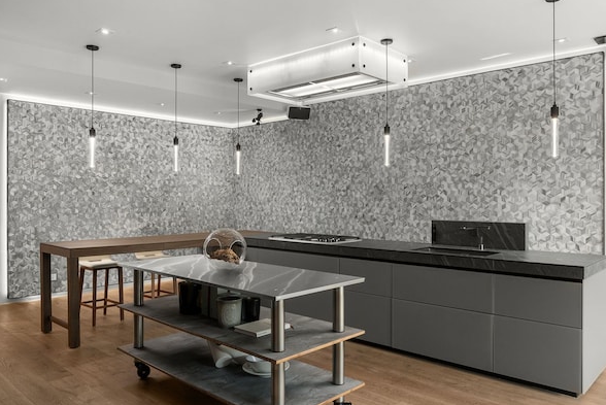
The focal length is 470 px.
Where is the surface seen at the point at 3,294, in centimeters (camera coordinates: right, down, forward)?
(-377, 115, 593)

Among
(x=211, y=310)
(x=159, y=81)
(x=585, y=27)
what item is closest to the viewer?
(x=211, y=310)

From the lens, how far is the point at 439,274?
3725 millimetres

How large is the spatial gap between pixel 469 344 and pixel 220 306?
195 cm

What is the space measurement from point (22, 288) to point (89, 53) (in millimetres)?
3298

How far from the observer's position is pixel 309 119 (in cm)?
680

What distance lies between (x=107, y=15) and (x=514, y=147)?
13.1 ft

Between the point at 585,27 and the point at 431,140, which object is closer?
the point at 585,27

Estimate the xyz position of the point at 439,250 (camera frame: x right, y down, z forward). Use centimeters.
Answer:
(119, 42, 405)

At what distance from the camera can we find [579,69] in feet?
14.5

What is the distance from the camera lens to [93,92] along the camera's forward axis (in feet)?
18.5

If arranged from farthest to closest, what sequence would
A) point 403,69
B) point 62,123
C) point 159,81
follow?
point 62,123 → point 159,81 → point 403,69

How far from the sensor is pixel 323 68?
422cm

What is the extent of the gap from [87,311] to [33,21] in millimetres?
3484

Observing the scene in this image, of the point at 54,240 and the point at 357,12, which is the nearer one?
the point at 357,12

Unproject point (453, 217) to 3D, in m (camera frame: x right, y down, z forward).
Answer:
(1.70, 0.17, 5.23)

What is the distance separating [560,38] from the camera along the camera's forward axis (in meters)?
4.06

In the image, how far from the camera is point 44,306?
476 cm

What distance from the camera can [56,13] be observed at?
3.57 m

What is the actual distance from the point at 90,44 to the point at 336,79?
2.30 metres

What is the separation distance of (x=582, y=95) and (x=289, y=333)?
3.63 metres

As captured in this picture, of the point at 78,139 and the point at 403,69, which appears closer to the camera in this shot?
the point at 403,69

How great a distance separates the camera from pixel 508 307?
11.0 feet
